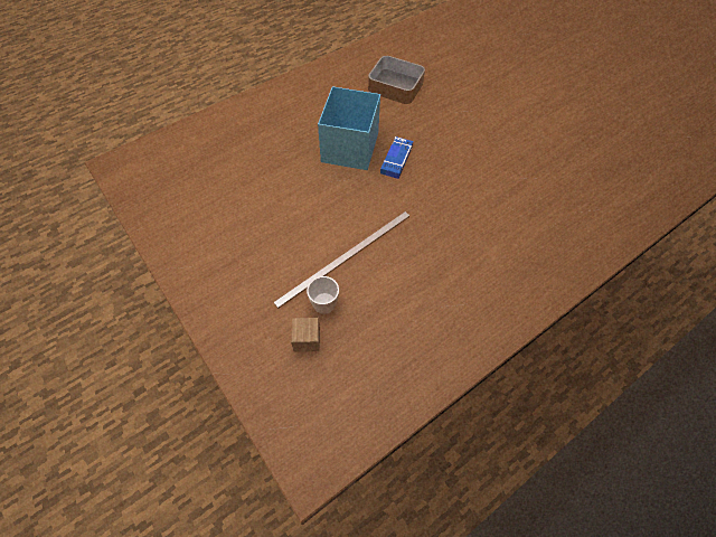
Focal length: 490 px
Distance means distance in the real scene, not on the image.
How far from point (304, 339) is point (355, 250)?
20.2cm
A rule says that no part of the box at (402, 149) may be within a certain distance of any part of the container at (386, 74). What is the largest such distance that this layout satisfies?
11.9cm
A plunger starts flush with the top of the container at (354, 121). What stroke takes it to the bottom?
9.7cm
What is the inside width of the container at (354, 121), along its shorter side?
9.3cm
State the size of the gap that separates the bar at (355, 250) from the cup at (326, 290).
2.2cm
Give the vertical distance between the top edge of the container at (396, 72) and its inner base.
3.3cm
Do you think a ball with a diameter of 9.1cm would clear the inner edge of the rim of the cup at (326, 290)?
No
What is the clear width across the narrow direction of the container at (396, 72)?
8.6cm
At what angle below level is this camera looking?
59 degrees
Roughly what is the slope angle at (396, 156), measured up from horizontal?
0 degrees
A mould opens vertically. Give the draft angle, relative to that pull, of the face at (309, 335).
89 degrees
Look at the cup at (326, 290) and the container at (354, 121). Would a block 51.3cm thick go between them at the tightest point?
No
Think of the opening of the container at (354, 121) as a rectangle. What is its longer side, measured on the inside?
10.4cm
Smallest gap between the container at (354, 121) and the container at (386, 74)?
10.7cm
